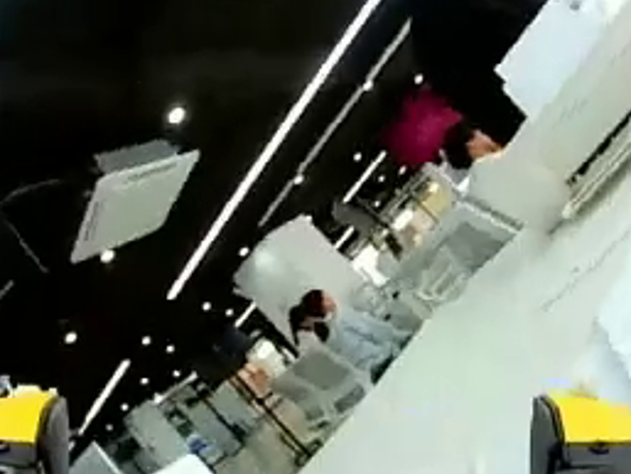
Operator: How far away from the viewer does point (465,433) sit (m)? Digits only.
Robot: 0.388
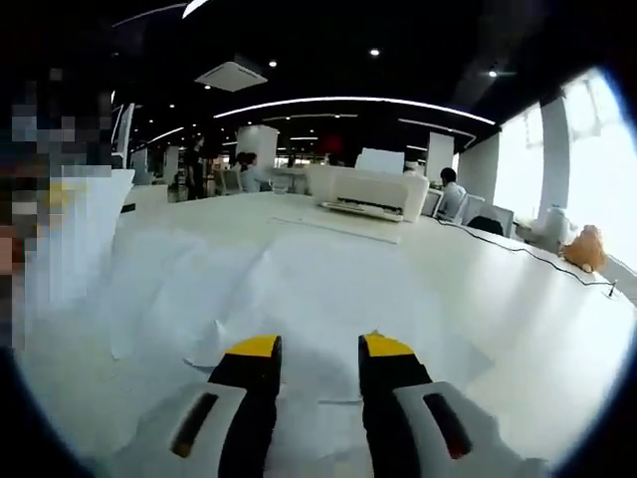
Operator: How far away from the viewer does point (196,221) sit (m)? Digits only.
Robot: 0.422
